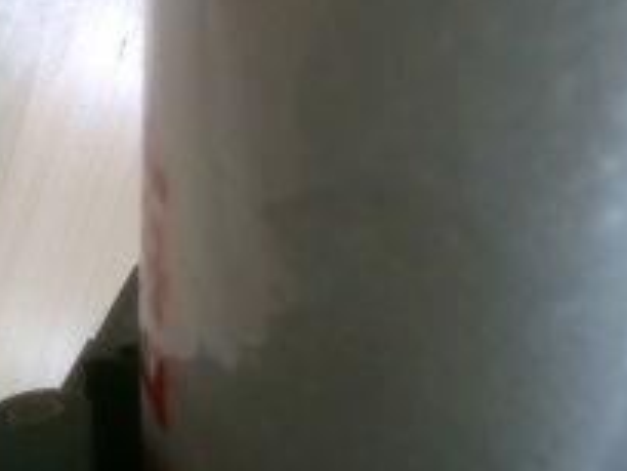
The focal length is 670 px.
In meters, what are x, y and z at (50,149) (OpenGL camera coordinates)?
(-0.116, 0.038, -0.289)

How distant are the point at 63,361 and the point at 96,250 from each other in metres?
0.075

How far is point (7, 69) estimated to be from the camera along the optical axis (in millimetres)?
239

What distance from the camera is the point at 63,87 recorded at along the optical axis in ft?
0.920

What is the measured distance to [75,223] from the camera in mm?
339

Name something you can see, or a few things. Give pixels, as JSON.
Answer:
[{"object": "bag", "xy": [422, 266]}]

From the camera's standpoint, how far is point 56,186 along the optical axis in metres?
0.306

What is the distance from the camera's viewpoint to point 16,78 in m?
0.247

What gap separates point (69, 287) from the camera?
361 mm

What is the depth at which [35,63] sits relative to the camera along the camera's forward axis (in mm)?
255

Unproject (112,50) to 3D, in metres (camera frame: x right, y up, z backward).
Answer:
(-0.095, 0.087, -0.311)

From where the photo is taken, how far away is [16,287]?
0.307 m
